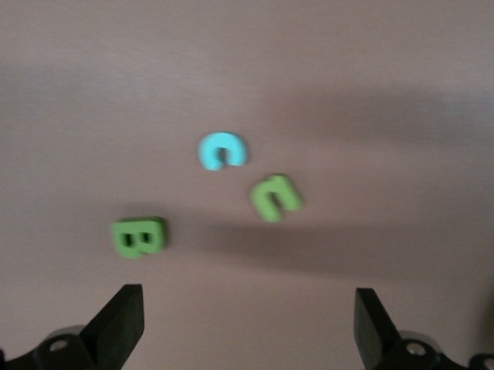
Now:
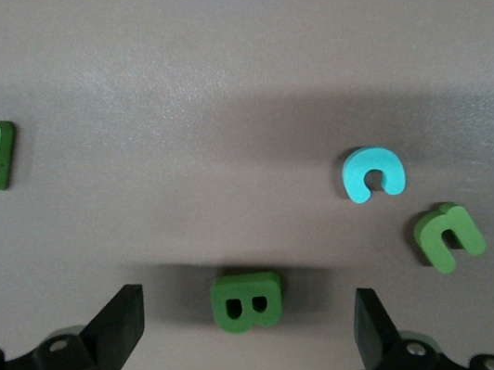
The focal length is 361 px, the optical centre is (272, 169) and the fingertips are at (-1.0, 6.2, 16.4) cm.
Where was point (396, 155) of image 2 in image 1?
[234, 138]
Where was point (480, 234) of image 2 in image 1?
[294, 196]
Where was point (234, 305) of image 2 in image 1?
[127, 237]
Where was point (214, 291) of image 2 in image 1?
[113, 227]
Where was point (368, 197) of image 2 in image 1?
[218, 167]
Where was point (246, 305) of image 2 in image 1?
[136, 238]
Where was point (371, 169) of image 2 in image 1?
[220, 147]
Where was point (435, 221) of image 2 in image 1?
[265, 186]
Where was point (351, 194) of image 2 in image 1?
[207, 164]
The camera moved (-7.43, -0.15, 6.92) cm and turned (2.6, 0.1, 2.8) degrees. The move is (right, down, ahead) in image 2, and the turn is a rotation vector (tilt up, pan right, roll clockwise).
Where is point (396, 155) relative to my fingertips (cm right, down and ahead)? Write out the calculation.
In image 1: (234, 138)
Lens distortion: small
With the camera's turn undone = (234, 138) rotated by (-2.6, -0.1, -2.8) degrees = (232, 156)
Shift in x = 232 − 396 = -164 px
Pixels from centre = 232 − 272 = -40 px
Depth = (focal length × move right − pixels from centre × move ahead) / shift = (361 × (-7.43) − (-40) × 6.92) / (-164) = (-2682.23 − (-276.8)) / (-164) = -2405.43 / (-164) = 14.7 cm
Right of the camera = (x − centre x) × depth / focal length = (396 − 272) × 14.7 / 361 = 5.0 cm
Down from the camera = (y − centre y) × depth / focal length = (155 − 169) × 14.7 / 361 = -0.6 cm
Offset = (right, down, depth) − fingertips = (5.0, -0.6, 14.7) − (-1.0, 6.2, 16.4) = (6.0, -6.8, -1.7) cm
If I closed now, would that point be between the fingertips? no
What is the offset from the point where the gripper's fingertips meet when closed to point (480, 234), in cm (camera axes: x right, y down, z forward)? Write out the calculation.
In image 1: (294, 196)
Lens distortion: small
With the camera's turn undone = (294, 196) rotated by (-2.6, -0.1, -2.8) degrees = (295, 211)
Shift in x = 295 − 480 = -185 px
Pixels from centre = 295 − 272 = 23 px
Depth = (focal length × move right − pixels from centre × move ahead) / shift = (361 × (-7.43) − 23 × 6.92) / (-185) = (-2682.23 − 159.16) / (-185) = -2841.39 / (-185) = 15.4 cm
Right of the camera = (x − centre x) × depth / focal length = (480 − 272) × 15.4 / 361 = 8.9 cm
Down from the camera = (y − centre y) × depth / focal length = (234 − 169) × 15.4 / 361 = 2.8 cm
Offset = (right, down, depth) − fingertips = (8.9, 2.8, 15.4) − (-1.0, 6.2, 16.4) = (9.9, -3.4, -1.0) cm
If I closed now, would that point be between the fingertips? no
